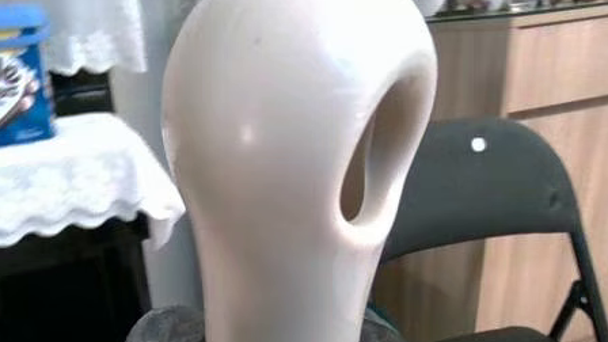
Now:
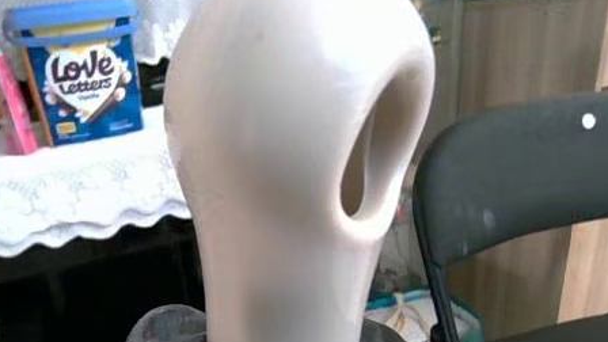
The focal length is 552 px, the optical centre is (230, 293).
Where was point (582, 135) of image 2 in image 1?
[472, 157]
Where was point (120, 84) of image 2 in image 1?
[26, 93]
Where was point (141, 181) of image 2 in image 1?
[46, 189]
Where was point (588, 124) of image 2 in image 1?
[478, 147]
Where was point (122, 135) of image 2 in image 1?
[31, 142]
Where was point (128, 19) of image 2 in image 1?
[34, 29]
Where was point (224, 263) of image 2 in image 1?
moved
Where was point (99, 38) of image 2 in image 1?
[4, 47]
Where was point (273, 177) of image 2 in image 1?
moved
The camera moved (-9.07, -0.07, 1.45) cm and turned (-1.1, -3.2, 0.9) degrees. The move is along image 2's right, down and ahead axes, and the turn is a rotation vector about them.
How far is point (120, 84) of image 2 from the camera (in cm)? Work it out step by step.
Same point in image 1: (26, 93)
Lens distortion: small
Without the rotation = (26, 93) rotated by (1.1, 3.2, -0.9) degrees = (56, 88)
Disparity in x = 56 - 120 = -64 px
Pixels from centre = 56 - 230 = -174 px
Depth = (focal length * move right - pixels from centre * move ahead) / disparity = (552 * (-9.07) - (-174) * 1.45) / (-64) = (-5006.64 - (-252.3)) / (-64) = -4754.34 / (-64) = 74.3 cm
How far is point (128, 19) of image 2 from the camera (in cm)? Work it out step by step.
Same point in image 1: (34, 29)
Lens distortion: small
Without the rotation = (34, 29) rotated by (1.1, 3.2, -0.9) degrees = (62, 24)
Disparity in x = 62 - 128 = -66 px
Pixels from centre = 62 - 230 = -168 px
Depth = (focal length * move right - pixels from centre * move ahead) / disparity = (552 * (-9.07) - (-168) * 1.45) / (-66) = (-5006.64 - (-243.6)) / (-66) = -4763.04 / (-66) = 72.2 cm
